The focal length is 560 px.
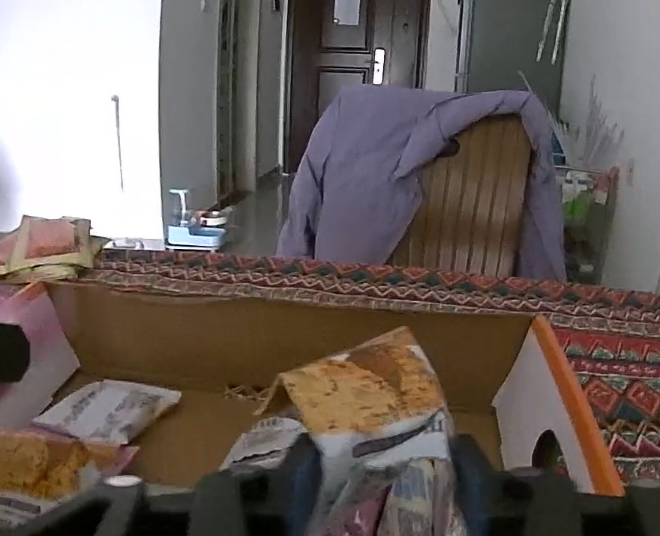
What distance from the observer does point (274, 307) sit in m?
0.332

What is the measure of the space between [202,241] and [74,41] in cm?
129.5

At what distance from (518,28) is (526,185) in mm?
2023

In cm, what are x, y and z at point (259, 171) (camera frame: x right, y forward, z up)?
(-56.6, 441.5, 77.5)

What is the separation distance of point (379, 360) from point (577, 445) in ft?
0.370

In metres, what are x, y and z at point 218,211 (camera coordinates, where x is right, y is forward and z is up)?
(-0.656, 3.236, 0.334)

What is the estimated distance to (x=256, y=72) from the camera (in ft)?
12.863

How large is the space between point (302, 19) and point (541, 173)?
3.956 m

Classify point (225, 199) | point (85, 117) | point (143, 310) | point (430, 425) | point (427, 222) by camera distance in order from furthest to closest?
point (225, 199) → point (85, 117) → point (427, 222) → point (143, 310) → point (430, 425)

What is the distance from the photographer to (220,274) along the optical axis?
56.1 centimetres

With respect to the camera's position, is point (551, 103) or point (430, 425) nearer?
point (430, 425)

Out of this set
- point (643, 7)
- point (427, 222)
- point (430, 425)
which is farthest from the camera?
point (643, 7)

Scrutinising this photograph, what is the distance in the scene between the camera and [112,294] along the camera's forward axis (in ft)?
1.138

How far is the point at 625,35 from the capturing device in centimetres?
169.5

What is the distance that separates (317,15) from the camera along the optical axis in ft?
14.400

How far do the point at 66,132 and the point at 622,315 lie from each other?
2903 millimetres

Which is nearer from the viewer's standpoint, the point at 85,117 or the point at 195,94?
the point at 85,117

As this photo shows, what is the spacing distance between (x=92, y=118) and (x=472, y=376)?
2.811 meters

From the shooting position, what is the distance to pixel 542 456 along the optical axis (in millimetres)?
242

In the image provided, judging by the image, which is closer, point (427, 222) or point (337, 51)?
point (427, 222)

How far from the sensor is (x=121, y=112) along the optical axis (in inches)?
103.45

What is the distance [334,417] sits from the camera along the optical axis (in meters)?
0.140

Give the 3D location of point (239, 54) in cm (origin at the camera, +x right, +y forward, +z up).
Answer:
(-66.5, 375.6, 152.7)
